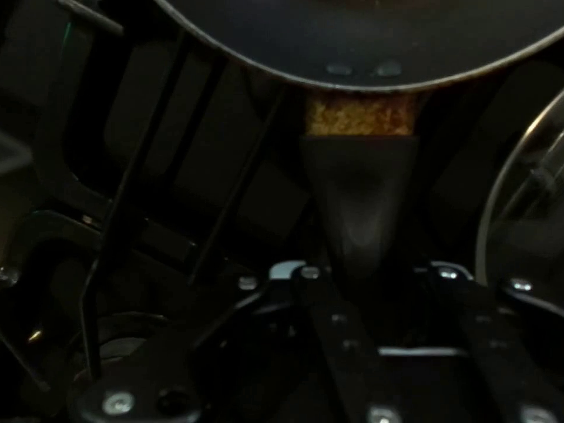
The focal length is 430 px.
Comparing how far the point at column 331, row 304 and the point at column 68, row 273 are from the camera, the farther is the point at column 68, row 273.
Relative to the camera, the point at column 493, row 365 sits at a depth of eight centimetres.
Going straight from the point at column 78, row 184 to the point at column 331, row 304 covers nineteen centimetres.
From the viewpoint of this photo, the point at column 45, row 116 is twenty-three centimetres away.
Between the point at column 68, row 273 and the point at column 493, row 365, the distance is twenty-eight centimetres.
Taking depth into account, the point at column 416, row 72 and the point at column 236, row 125 are fourteen centimetres apart.
